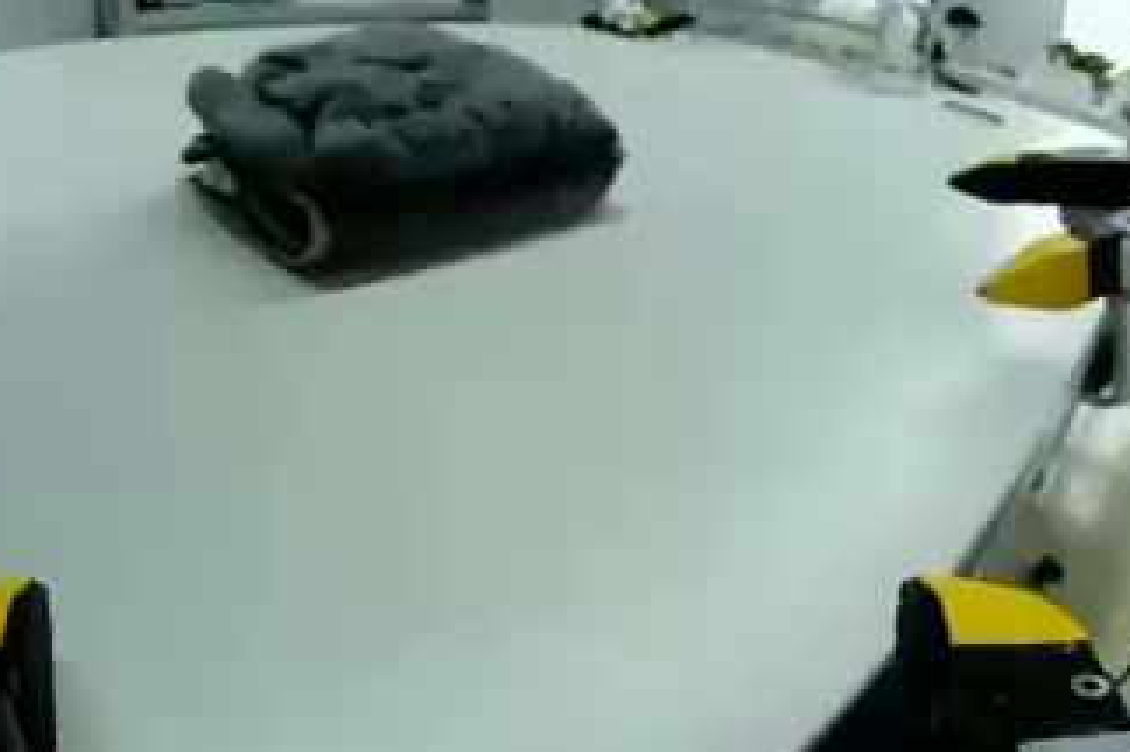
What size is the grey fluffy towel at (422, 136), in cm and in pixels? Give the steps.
Physical span: about 18.9 cm
Endpoints: (199, 184), (586, 101)
Span in the image = sqrt((586 - 199)^2 + (184 - 101)^2) = 396 px
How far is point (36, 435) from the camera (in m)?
0.17
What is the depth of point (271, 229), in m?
0.29
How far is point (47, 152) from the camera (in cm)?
42.6
